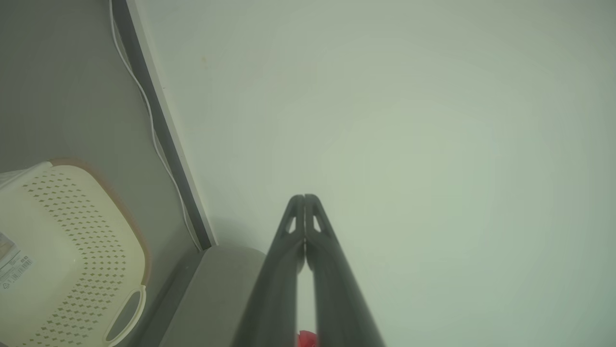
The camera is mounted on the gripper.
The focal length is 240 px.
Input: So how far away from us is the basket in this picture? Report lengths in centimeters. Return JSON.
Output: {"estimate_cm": 42.4}
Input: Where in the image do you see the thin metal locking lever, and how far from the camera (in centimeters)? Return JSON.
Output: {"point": null, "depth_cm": null}
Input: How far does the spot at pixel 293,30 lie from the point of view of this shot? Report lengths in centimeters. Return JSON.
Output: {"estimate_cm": 56.5}
